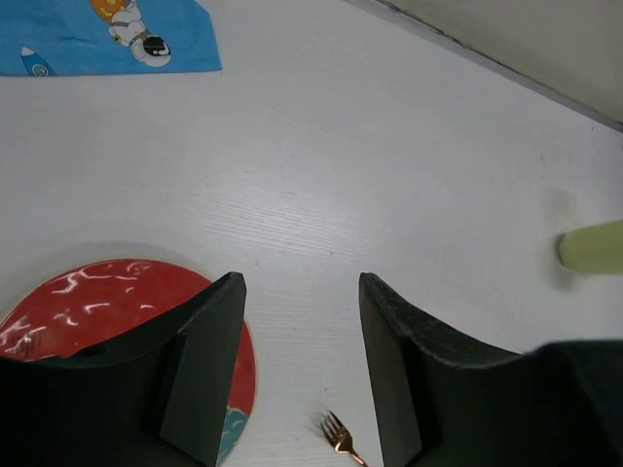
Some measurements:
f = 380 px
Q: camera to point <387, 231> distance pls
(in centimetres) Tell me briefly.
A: Point <387, 231> is at a depth of 47 cm.
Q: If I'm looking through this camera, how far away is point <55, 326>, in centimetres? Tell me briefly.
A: Point <55, 326> is at a depth of 30 cm.
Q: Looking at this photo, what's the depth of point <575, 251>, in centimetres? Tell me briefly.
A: The distance between the lens and point <575, 251> is 59 cm.
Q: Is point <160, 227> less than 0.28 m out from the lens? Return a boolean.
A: false
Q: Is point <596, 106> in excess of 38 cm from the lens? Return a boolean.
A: true
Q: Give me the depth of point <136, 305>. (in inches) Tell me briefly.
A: Point <136, 305> sits 13 in from the camera.
